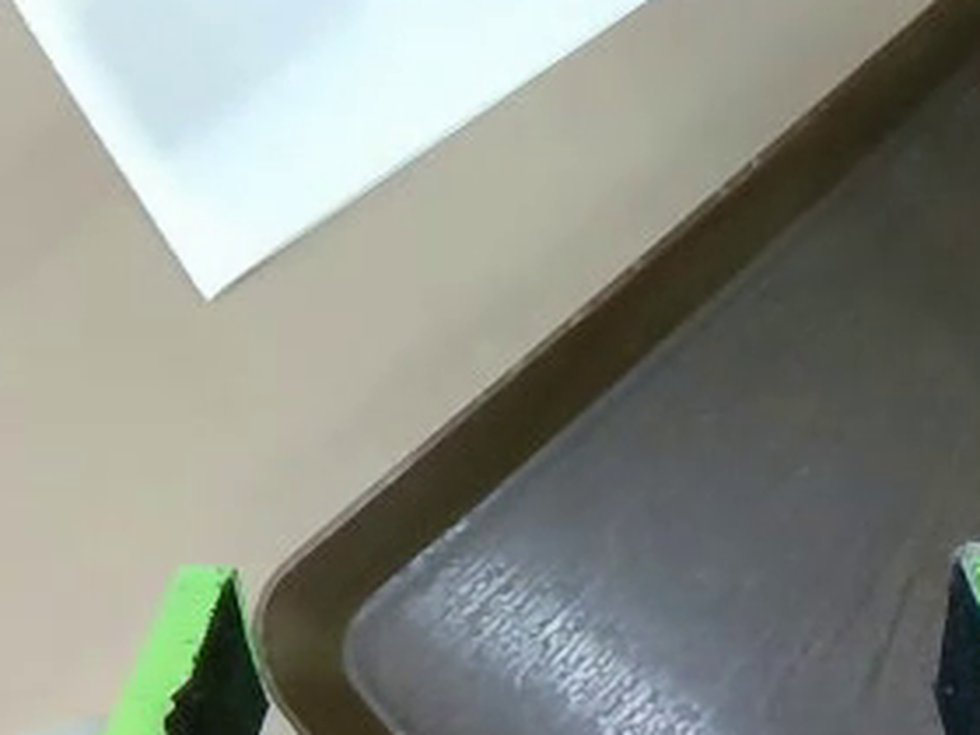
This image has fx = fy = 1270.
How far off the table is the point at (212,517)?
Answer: 0.0 in
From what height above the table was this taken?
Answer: 15.9 in
